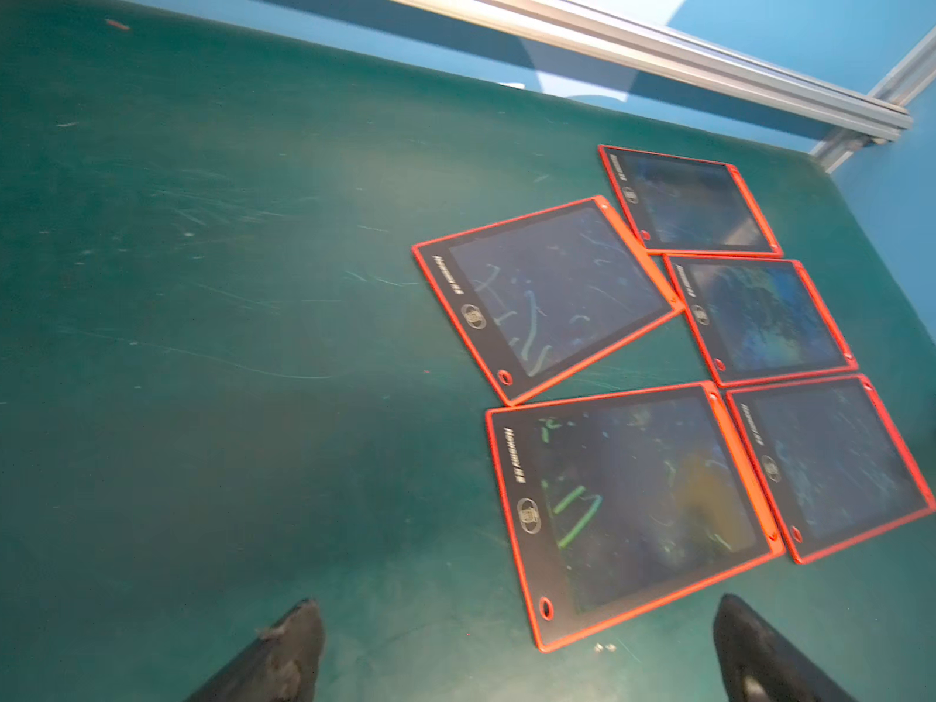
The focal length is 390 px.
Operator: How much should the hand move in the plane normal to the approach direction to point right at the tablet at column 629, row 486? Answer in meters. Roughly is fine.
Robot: right 0.08 and down 0.11
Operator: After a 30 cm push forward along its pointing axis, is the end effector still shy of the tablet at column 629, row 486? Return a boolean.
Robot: false
